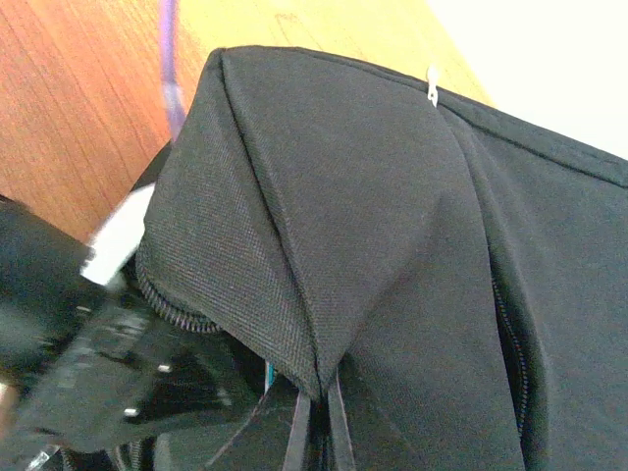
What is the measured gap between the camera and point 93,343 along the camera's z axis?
113mm

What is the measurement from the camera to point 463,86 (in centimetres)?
42.8

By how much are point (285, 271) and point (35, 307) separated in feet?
0.303

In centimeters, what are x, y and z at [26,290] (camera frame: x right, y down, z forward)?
(-9.5, 1.9, 12.6)

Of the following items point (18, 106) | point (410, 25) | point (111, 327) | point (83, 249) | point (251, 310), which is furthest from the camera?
point (410, 25)

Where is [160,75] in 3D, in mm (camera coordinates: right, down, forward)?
(-115, -119, 284)

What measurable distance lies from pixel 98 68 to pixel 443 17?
1.252 ft

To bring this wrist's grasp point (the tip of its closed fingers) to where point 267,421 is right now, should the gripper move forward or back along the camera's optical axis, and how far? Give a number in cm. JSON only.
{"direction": "back", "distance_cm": 3.3}

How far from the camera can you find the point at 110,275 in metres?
0.140

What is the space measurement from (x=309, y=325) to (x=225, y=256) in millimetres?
26

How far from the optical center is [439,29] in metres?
0.445

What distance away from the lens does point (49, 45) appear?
25.7 cm

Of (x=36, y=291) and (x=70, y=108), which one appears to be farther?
(x=70, y=108)

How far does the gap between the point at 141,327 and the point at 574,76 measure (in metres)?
0.442

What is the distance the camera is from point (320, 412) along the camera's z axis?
0.075 metres

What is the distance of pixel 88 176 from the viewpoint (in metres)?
0.242

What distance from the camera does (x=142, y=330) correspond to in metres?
0.126

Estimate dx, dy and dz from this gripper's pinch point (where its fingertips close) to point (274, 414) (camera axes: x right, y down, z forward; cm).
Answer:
(-0.8, -0.3, -3.1)

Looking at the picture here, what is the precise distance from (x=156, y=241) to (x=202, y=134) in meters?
0.039

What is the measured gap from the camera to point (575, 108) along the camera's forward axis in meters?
0.386

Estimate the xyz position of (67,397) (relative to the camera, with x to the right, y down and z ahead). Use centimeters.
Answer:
(-4.7, 3.1, 7.2)

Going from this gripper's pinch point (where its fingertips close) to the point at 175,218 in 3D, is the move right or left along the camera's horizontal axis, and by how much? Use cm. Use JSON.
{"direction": "left", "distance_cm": 3.7}

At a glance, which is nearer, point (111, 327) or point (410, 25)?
point (111, 327)

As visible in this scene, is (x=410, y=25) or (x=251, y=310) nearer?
(x=251, y=310)

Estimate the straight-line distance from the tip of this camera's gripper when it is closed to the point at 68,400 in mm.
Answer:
53

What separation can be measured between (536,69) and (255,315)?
442mm

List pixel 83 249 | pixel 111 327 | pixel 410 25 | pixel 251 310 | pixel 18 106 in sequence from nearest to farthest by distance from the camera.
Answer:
1. pixel 251 310
2. pixel 111 327
3. pixel 83 249
4. pixel 18 106
5. pixel 410 25
